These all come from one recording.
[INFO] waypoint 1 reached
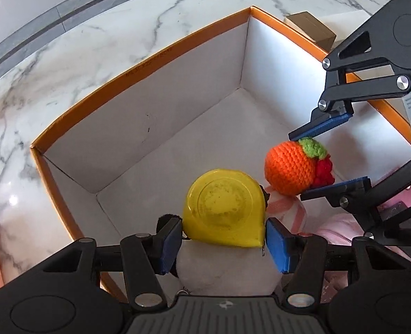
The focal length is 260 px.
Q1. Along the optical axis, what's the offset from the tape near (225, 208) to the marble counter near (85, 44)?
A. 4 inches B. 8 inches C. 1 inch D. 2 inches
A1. B.

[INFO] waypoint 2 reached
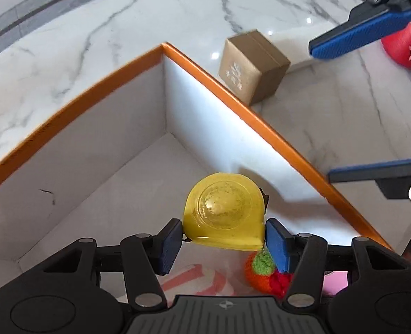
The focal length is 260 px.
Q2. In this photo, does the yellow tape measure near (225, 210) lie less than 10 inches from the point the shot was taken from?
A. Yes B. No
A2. A.

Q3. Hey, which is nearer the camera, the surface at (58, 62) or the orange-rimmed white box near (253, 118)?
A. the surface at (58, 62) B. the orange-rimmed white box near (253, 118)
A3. B.

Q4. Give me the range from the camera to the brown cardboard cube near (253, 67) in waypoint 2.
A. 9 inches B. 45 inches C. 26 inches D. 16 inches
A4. A.

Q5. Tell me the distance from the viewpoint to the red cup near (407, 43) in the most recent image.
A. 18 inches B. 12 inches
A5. B.

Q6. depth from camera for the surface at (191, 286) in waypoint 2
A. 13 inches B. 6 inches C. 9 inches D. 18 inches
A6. B.

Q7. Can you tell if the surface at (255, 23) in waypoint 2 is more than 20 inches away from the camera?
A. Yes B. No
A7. B.

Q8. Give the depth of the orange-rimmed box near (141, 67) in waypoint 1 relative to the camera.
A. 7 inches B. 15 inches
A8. A.

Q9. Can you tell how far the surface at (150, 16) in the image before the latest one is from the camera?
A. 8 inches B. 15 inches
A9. B.

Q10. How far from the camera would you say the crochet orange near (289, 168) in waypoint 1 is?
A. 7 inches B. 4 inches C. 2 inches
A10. A.

